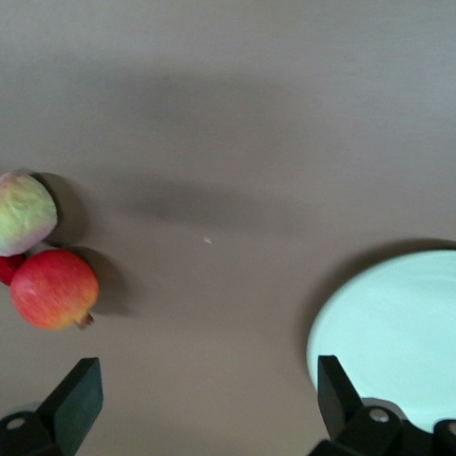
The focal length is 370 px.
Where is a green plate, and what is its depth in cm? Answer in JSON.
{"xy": [431, 341], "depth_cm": 35.0}
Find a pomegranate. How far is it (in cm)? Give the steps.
Pixel: (54, 288)
Endpoints: (46, 250), (62, 329)
Size in the image = sqrt((62 - 46)**2 + (329 - 250)**2) = 81 px
True size ~ 7.9 cm
Distance = focal length * true size / size in the image = 370 * 7.9 / 81 = 36.1 cm
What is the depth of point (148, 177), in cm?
34.2
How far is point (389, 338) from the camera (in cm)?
35.6
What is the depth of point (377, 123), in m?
0.29
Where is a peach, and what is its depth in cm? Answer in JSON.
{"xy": [8, 214], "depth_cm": 31.1}
